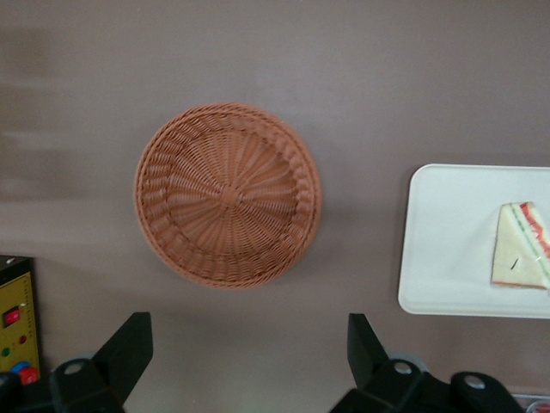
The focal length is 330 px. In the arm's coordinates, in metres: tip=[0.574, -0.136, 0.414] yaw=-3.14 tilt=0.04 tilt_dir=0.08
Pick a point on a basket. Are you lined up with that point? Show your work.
Basket: at (228, 194)
Going straight down, the gripper lands at: (279, 202)
Offset right in the image ≈ -0.085 m
Offset up in the image ≈ 0.013 m
Image right, in the arm's axes = (cos(yaw), sin(yaw)) = (cos(-3.14), sin(-3.14)) = (-1.000, -0.002)
Image up, in the arm's axes = (-sin(yaw), cos(yaw)) = (0.002, -1.000)
Move = offset right × image right + offset up × image up = -0.085 × (-1.000, -0.002) + 0.013 × (0.002, -1.000) = (0.085, -0.013) m
Target = tip + move = (0.574, -0.136) + (0.085, -0.013) = (0.659, -0.149) m
Length of the move = √(0.085² + (-0.013)²) = 0.086 m
Lined up (within 0.02 m)? 0.086 ≥ 0.02, so no
